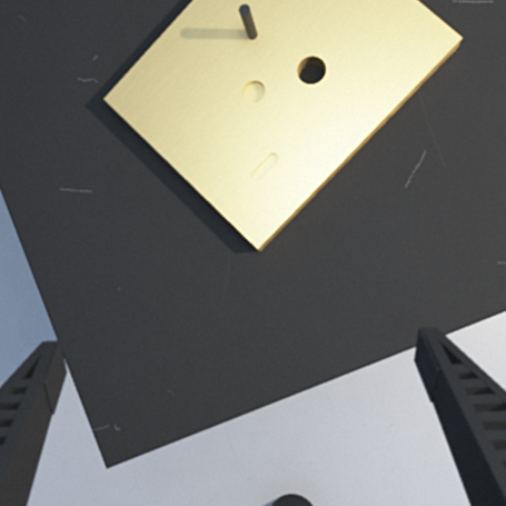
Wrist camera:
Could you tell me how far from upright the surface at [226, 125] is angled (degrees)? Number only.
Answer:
90
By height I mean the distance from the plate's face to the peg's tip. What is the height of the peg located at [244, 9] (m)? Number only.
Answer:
0.039
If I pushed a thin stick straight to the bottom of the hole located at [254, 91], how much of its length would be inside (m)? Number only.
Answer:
0.006
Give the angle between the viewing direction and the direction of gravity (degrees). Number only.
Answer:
8
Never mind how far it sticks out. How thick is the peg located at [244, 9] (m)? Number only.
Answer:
0.007
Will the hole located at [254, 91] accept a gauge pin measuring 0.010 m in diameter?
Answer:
Yep
